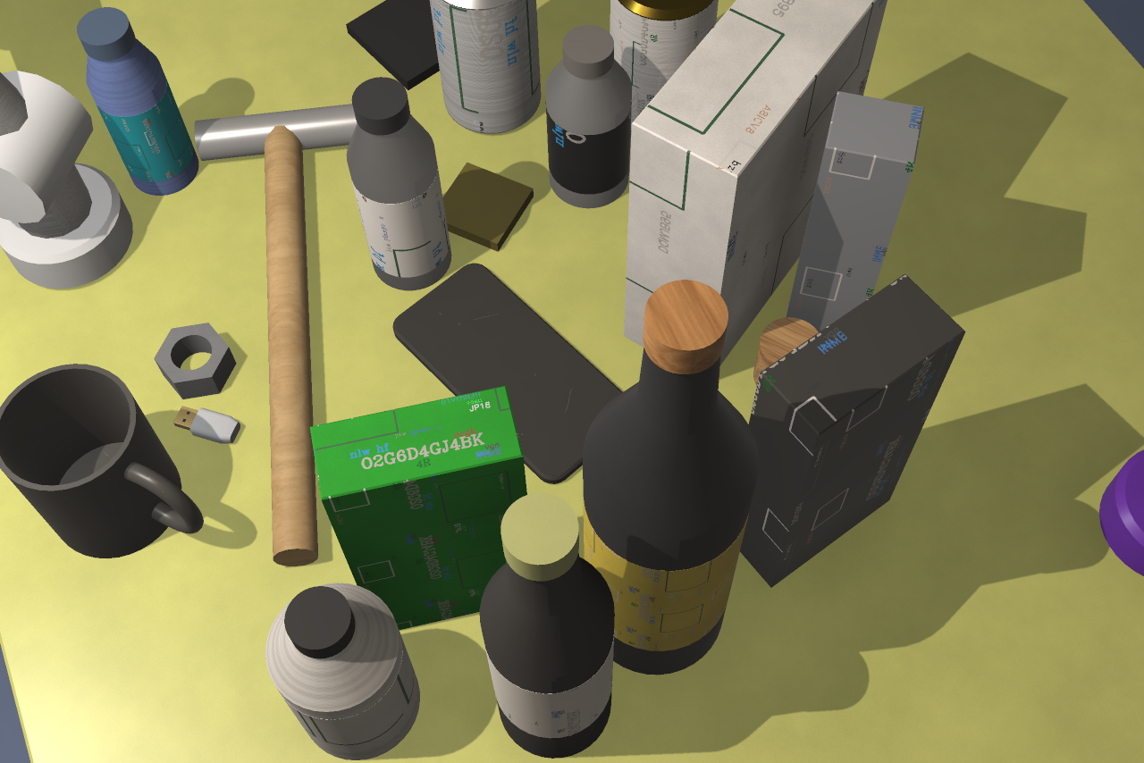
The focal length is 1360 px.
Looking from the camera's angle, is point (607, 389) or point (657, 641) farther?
point (607, 389)

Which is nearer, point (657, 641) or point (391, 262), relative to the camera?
point (657, 641)

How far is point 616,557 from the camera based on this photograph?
60.7 cm

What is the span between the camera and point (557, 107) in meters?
0.813

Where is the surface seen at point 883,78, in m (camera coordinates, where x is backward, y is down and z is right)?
(-0.935, -0.208, 0.214)

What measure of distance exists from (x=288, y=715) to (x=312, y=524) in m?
0.104

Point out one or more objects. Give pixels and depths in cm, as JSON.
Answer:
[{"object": "bottle", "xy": [137, 104], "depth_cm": 81.9}]

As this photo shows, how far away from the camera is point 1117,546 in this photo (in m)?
0.751

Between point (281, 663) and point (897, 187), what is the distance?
0.381 m

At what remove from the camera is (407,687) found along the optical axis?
683 mm

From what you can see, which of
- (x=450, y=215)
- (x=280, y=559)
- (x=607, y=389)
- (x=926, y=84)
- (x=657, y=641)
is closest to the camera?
(x=657, y=641)

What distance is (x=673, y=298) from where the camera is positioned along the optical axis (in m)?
0.491

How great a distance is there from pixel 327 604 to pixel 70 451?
252 millimetres

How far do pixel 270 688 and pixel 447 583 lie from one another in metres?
0.117

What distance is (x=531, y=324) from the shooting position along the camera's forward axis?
831 millimetres

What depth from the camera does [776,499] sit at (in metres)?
0.676

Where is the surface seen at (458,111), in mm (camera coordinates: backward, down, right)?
(-901, -179, -75)

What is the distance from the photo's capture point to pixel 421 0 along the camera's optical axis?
96.5cm
